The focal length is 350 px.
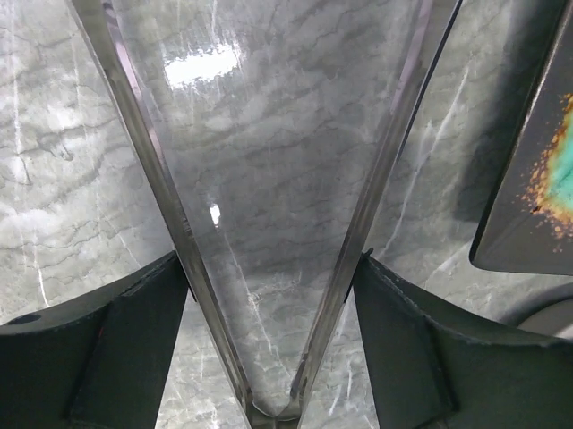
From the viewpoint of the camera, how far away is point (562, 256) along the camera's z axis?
0.134 metres

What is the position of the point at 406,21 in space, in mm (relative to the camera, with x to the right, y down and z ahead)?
(42, -68, 120)

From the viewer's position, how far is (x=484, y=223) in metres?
0.124

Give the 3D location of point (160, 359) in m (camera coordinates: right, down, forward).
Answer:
(-0.042, 0.048, 0.117)

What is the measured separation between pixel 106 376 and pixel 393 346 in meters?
0.073

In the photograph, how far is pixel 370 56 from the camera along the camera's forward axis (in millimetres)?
125

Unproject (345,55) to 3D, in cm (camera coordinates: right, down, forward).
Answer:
(2.1, -5.8, 12.5)

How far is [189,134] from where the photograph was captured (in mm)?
134

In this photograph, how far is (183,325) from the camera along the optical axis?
171mm

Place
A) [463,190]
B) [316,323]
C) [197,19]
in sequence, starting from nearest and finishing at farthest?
[197,19] → [463,190] → [316,323]

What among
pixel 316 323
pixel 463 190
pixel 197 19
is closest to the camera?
pixel 197 19

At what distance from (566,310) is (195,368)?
0.182 m

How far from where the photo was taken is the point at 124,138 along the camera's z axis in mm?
134

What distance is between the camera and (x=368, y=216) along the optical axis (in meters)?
0.150

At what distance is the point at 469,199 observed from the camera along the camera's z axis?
0.487 ft

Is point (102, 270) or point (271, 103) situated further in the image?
point (102, 270)

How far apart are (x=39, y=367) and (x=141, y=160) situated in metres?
0.092

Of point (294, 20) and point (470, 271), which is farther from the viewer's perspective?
point (470, 271)

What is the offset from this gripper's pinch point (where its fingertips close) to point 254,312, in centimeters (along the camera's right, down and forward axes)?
(-0.9, 2.8, 1.9)

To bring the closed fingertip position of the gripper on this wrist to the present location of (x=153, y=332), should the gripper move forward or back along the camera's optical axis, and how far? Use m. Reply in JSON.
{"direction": "back", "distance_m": 0.039}

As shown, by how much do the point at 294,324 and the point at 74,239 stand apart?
10.7 cm

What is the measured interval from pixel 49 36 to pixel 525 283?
223 mm

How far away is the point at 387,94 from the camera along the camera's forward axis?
13.0 centimetres

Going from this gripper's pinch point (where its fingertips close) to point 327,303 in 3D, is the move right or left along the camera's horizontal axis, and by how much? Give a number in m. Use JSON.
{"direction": "right", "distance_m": 0.026}

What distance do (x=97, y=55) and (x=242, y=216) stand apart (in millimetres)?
79

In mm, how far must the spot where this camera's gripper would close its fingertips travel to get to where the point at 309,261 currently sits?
19

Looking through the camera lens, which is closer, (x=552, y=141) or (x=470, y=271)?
(x=552, y=141)
